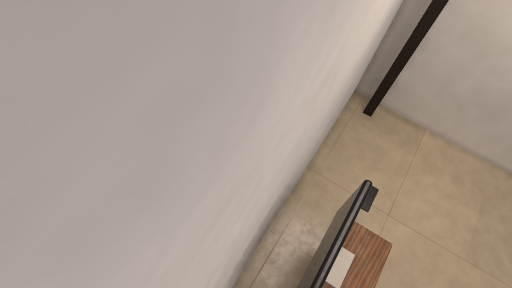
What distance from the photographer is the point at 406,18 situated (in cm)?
253.3

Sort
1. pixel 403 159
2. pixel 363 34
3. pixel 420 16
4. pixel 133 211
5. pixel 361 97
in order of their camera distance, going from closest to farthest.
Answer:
1. pixel 133 211
2. pixel 363 34
3. pixel 420 16
4. pixel 403 159
5. pixel 361 97

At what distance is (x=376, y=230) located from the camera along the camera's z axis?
265.9 centimetres

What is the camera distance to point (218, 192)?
506 mm

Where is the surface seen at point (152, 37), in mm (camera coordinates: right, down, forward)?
(-52, -53, 182)

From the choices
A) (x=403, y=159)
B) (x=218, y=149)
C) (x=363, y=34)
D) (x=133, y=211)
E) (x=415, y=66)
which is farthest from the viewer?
(x=403, y=159)

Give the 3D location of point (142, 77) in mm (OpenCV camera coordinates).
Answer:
(-60, -35, 193)

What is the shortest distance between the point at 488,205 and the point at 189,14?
10.795ft

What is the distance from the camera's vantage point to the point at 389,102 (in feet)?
10.409

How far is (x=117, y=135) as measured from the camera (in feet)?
0.660

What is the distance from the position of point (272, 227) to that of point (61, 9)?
2550 mm

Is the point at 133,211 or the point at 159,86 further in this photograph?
the point at 133,211

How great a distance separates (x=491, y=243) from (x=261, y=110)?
2.931 meters

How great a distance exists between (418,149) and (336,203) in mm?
915

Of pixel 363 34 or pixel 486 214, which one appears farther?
pixel 486 214

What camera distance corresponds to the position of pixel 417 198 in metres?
2.824

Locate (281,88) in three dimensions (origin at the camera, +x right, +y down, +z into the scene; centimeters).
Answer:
(3.6, -7.8, 51.4)

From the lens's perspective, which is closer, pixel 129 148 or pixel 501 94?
pixel 129 148

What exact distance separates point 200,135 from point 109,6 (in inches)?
7.11

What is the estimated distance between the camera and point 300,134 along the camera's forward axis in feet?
3.568

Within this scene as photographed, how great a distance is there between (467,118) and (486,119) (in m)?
0.129

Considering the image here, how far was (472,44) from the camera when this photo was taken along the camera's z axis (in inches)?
95.21

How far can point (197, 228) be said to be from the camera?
508 mm
